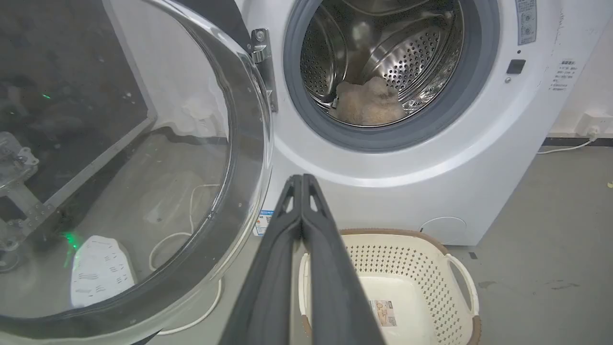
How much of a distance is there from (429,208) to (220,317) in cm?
55.2

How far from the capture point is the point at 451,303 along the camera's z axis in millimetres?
439

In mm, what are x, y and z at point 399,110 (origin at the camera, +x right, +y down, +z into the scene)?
(234, -142, 580)

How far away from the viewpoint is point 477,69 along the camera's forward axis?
370 millimetres

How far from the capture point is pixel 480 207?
52.6 cm

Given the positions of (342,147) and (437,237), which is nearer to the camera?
(342,147)

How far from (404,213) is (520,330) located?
0.34 metres

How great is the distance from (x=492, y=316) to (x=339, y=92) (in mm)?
707

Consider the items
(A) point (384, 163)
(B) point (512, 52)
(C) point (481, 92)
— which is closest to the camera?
(B) point (512, 52)

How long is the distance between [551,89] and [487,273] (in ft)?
1.52

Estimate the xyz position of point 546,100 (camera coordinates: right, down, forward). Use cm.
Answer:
(39.8, -11.1, 36.6)

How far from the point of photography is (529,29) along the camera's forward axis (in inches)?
12.85

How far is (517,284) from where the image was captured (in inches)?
21.82

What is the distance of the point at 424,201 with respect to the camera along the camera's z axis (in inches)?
20.83

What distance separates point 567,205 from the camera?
0.72 metres

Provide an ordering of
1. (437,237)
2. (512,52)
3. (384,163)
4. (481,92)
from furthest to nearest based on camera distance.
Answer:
(437,237)
(384,163)
(481,92)
(512,52)

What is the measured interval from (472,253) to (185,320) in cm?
75.7

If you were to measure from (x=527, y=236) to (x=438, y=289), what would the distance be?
15.93 inches

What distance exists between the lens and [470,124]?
0.43 m

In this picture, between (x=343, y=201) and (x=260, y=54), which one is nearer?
(x=260, y=54)

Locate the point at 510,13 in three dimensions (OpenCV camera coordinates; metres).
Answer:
(0.297, -0.225, 0.319)

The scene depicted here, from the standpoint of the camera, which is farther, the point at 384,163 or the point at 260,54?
the point at 384,163

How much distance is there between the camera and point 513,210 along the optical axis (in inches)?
28.75
